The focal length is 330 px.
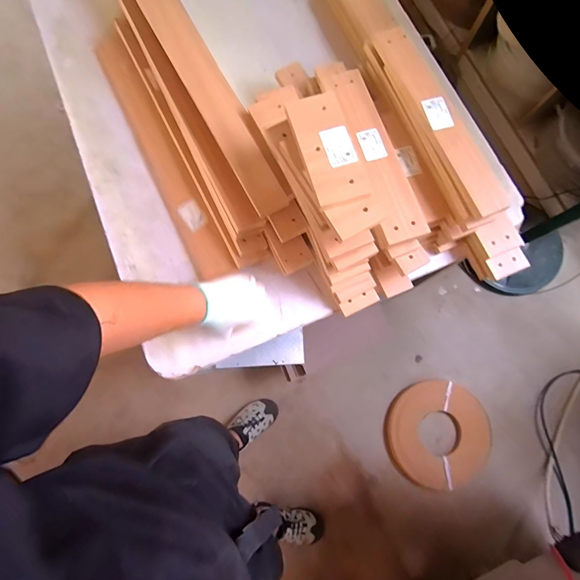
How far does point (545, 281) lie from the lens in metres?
1.395

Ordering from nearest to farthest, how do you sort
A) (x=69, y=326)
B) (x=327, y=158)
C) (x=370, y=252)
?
(x=69, y=326)
(x=327, y=158)
(x=370, y=252)

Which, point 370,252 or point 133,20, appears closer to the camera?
point 370,252

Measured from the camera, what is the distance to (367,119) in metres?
0.626

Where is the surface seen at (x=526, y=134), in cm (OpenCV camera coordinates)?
(103.0, -67.8, 145.5)

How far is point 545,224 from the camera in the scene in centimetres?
125.2

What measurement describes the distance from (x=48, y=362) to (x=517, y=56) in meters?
1.904

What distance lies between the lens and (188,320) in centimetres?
48.0

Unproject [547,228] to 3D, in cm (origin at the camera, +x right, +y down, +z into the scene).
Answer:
(95.9, -23.0, 124.6)

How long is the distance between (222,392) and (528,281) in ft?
4.390

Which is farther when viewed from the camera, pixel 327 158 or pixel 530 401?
pixel 530 401

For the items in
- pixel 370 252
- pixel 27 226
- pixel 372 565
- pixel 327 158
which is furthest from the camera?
pixel 27 226

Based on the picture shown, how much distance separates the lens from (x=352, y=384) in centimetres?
134.6

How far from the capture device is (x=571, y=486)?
1.236 metres

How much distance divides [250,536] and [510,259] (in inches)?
25.99

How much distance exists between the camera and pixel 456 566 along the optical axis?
4.025 ft

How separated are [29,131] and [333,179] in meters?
1.710

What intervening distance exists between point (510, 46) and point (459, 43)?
0.246m

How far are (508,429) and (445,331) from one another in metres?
0.477

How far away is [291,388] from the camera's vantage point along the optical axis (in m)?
1.331

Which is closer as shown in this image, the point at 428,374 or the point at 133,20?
the point at 133,20

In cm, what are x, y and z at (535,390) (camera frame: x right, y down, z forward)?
(100.5, 40.9, 136.5)

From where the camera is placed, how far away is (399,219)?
0.580 m
